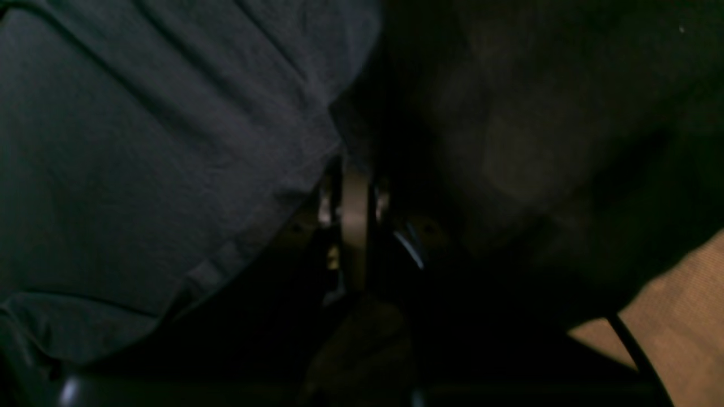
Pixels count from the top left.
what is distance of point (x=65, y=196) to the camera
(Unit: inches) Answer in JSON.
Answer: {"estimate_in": 9.6}
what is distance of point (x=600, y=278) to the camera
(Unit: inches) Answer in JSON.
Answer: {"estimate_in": 5.0}
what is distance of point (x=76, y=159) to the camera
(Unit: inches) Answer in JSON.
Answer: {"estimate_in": 9.1}
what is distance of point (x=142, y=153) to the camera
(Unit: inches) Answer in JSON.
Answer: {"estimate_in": 7.8}
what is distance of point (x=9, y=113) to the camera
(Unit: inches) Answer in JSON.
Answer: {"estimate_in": 9.9}
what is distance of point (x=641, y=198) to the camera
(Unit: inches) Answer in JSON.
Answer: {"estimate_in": 4.6}
